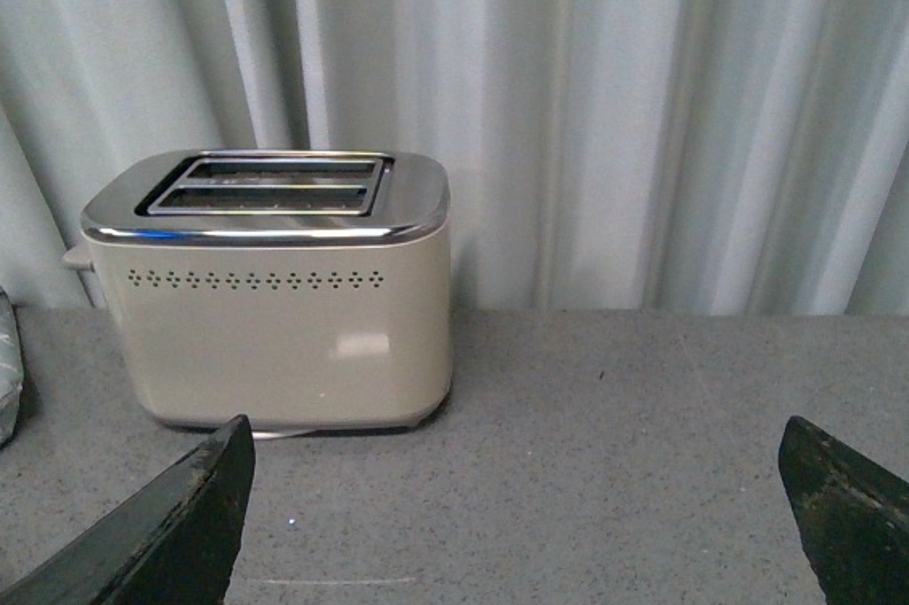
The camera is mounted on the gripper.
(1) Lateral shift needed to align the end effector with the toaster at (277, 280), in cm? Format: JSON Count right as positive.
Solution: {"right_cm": -12.1}
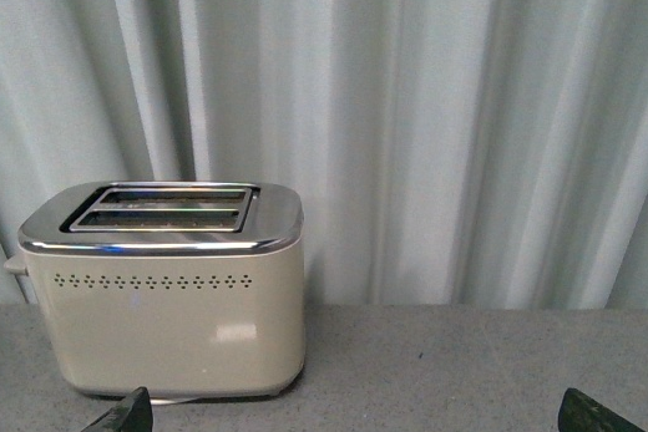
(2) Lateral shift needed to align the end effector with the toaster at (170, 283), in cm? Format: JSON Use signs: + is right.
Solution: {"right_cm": -12.2}
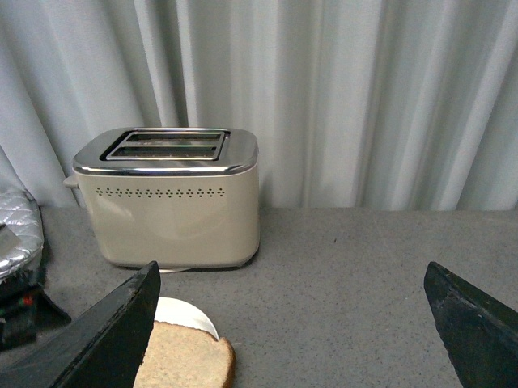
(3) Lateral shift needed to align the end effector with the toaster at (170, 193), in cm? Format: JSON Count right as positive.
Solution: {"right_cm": -12.4}
